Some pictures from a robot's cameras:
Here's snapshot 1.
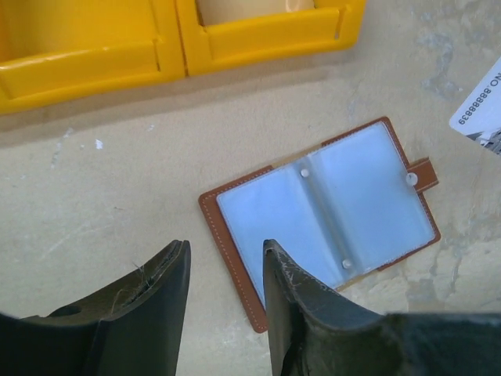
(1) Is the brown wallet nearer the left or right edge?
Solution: right
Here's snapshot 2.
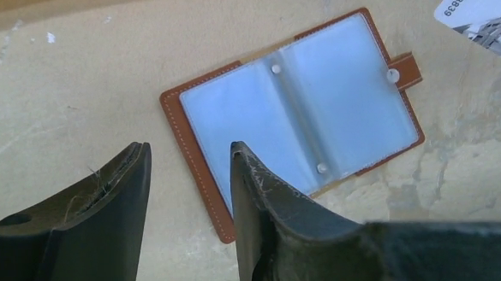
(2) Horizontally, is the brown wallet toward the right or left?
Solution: right
